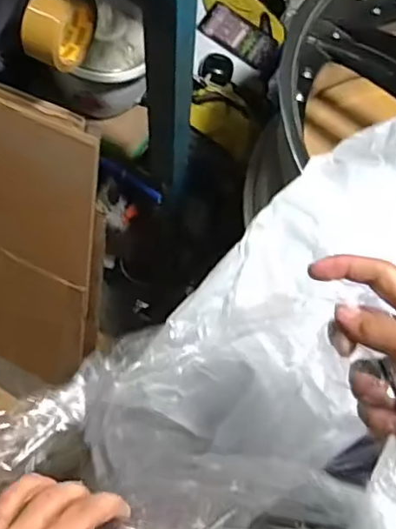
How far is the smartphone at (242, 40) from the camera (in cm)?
117.7
